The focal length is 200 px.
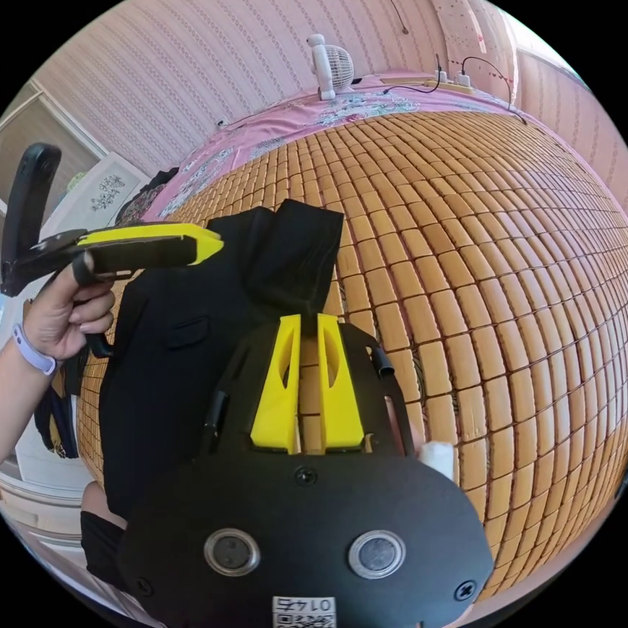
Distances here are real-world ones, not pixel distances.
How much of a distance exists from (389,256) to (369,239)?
33mm

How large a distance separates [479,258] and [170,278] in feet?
1.493

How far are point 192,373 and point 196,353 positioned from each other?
0.026m

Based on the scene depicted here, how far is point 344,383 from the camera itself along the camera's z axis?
7.6cm

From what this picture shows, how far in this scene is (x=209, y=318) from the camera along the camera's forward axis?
9.29 inches

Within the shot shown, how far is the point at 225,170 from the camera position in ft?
1.587

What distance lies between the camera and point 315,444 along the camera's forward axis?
147 millimetres

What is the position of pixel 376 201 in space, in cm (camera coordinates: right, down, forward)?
(7.9, -14.1, 22.7)

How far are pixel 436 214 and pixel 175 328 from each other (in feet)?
1.225

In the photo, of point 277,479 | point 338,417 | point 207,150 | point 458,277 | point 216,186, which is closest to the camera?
point 277,479

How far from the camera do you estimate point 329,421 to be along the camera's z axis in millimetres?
62

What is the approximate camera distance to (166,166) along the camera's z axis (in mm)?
1156

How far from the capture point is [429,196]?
20.3 cm

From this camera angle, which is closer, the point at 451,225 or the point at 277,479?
the point at 277,479

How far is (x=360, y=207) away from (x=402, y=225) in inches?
2.45

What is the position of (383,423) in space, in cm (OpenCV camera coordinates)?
(2.4, 3.7, 6.1)

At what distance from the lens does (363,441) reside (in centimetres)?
5.7

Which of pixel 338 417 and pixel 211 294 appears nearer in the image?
pixel 338 417

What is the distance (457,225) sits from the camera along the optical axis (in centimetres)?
17.6

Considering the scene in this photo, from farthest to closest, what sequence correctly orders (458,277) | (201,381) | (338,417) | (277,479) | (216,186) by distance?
(216,186)
(201,381)
(458,277)
(338,417)
(277,479)

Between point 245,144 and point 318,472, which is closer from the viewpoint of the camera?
point 318,472

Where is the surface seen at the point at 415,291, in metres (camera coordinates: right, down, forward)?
(0.092, -0.020, 0.169)

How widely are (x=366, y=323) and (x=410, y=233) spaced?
0.367ft
